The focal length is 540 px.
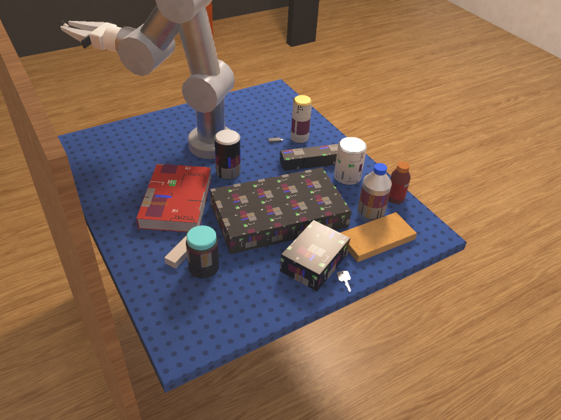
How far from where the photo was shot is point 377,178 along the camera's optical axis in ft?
4.122

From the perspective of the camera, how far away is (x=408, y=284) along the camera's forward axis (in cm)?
209.6

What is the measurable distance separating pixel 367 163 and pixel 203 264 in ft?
1.987

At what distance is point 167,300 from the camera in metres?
1.129

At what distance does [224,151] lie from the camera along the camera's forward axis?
1361 millimetres

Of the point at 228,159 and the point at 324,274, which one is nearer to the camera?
the point at 324,274

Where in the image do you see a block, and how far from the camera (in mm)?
(177, 254), 1199 mm

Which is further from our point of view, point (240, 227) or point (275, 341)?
point (275, 341)

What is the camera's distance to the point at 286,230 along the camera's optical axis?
124.5 cm

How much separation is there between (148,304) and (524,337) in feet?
4.739

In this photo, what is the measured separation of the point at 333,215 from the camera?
1.269 m

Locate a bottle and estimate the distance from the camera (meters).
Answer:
[374, 194], 1.268 meters

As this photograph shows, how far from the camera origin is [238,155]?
138.7cm

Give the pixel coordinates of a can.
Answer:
[301, 119]

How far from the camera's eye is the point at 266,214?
125.7 centimetres

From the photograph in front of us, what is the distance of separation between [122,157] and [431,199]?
151.6 centimetres

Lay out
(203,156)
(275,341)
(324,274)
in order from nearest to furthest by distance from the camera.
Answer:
(324,274) < (203,156) < (275,341)

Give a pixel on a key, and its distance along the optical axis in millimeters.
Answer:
(344, 278), 1191 millimeters

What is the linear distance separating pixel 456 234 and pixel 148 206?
753 mm

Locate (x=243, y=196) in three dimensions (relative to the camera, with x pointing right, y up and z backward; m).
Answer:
(-0.089, 0.033, -1.301)

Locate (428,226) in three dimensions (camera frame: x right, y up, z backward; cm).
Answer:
(36.7, -4.1, -133.1)
